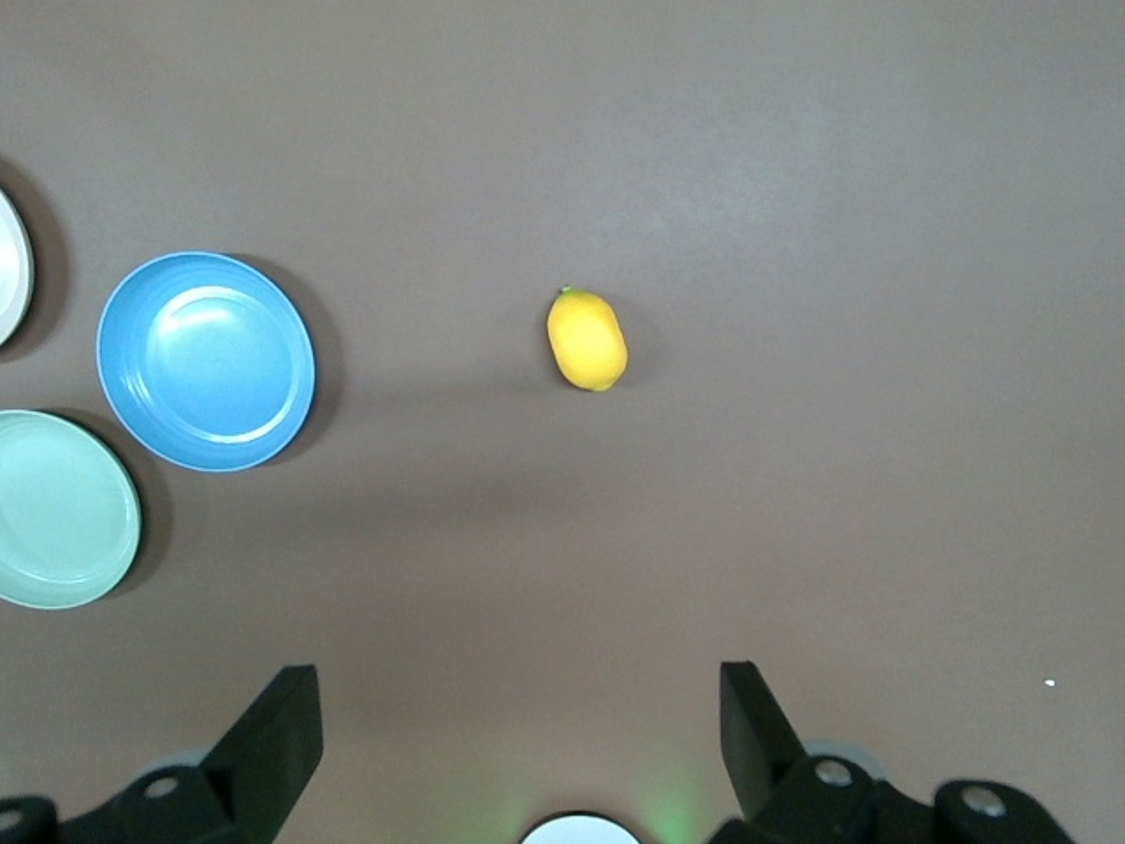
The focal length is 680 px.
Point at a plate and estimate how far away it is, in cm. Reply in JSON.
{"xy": [204, 347], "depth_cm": 61.7}
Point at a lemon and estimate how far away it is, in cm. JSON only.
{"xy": [587, 341], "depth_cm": 54.7}
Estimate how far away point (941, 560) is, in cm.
63.9
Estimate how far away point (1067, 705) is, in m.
0.67
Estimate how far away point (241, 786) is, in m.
0.11
